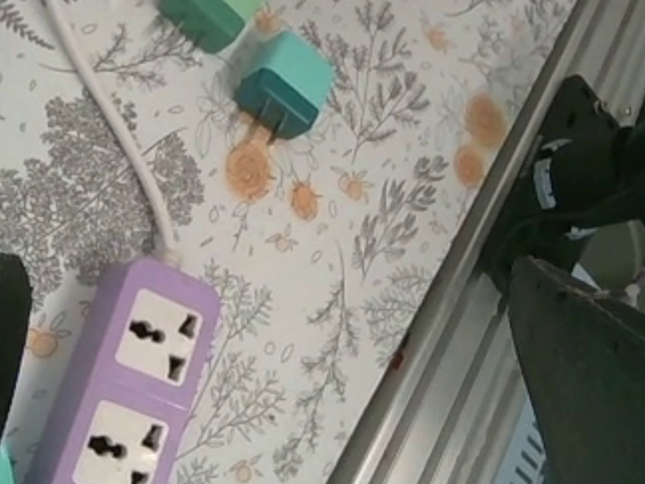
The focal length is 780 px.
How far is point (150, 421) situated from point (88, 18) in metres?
0.196

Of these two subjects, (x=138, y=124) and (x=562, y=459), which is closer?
(x=562, y=459)

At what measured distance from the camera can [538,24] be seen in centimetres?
60.8

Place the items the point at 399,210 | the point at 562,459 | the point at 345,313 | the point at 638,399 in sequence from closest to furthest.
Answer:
the point at 638,399 < the point at 562,459 < the point at 345,313 < the point at 399,210

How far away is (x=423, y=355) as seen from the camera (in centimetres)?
47.6

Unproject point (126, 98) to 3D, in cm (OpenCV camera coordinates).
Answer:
(-9.8, -7.1, 37.9)

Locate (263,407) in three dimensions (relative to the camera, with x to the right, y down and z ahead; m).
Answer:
(-0.030, 0.083, 0.402)

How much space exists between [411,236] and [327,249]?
6.7cm

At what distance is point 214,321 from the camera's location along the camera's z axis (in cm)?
35.7

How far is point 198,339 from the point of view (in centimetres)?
35.0

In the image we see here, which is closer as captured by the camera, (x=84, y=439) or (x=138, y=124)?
(x=84, y=439)

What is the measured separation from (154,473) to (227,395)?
69 millimetres

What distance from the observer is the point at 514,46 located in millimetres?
583

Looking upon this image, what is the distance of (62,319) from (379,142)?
226 millimetres

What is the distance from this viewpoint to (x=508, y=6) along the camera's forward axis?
0.588m

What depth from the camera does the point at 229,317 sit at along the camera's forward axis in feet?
1.303

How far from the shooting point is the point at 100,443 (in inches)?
12.53

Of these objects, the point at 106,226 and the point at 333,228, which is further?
the point at 333,228

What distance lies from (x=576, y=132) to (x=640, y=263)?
0.386ft

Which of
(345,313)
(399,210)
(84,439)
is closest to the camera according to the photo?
(84,439)

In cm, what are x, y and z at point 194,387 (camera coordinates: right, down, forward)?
(-5.7, 6.3, 34.5)

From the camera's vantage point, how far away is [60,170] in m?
0.353

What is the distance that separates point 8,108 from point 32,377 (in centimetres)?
12.1
